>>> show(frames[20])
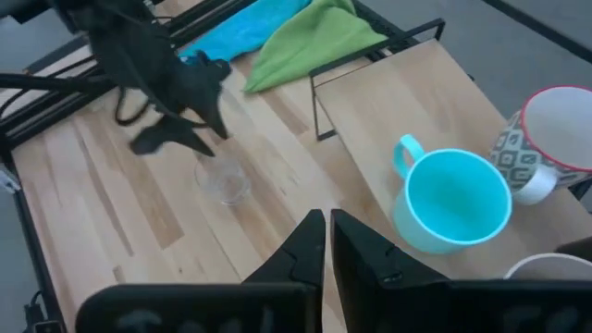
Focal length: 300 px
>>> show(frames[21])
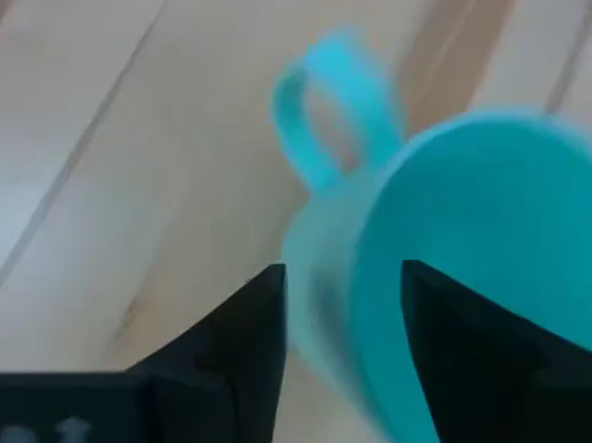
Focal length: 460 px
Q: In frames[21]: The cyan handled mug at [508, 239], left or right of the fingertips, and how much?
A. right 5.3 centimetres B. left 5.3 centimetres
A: A. right 5.3 centimetres
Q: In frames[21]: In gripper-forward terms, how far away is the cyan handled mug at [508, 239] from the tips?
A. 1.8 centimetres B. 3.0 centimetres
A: B. 3.0 centimetres
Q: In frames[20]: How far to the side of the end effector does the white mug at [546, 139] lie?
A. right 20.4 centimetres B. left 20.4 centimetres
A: A. right 20.4 centimetres
